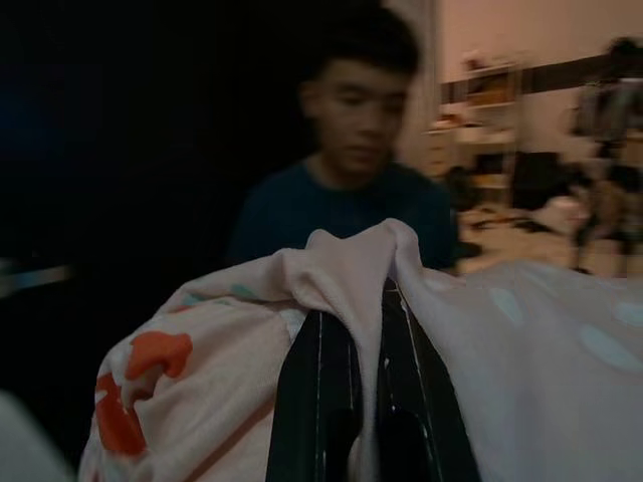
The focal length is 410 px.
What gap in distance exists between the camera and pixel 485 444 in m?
0.072

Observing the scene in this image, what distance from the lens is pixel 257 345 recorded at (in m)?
0.110

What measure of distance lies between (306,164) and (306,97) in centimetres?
14.8

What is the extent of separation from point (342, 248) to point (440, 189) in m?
0.789

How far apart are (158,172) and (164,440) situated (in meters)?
0.824

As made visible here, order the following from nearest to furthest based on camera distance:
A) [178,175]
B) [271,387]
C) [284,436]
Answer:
1. [284,436]
2. [271,387]
3. [178,175]

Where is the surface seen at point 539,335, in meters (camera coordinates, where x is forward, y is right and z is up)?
(0.093, 0.048, -0.022)

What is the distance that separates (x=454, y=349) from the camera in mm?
85

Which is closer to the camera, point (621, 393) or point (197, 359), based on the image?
point (621, 393)

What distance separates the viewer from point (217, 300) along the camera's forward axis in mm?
134

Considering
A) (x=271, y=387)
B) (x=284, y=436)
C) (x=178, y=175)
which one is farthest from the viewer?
(x=178, y=175)

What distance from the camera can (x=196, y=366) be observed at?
11.2 cm

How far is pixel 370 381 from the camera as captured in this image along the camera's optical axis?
72 mm

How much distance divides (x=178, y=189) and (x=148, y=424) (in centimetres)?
81.2

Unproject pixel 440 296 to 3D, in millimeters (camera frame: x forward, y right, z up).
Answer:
(102, 28, -14)

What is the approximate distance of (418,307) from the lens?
97 millimetres

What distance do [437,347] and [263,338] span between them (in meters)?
0.048

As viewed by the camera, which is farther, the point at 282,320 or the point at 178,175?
the point at 178,175

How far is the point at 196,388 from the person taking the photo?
10.5 centimetres

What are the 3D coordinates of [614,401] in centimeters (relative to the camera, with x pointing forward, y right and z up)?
(7.9, 5.6, -3.1)

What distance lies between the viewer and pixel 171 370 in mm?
111

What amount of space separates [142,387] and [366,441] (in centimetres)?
7.6

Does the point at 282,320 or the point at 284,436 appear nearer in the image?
the point at 284,436
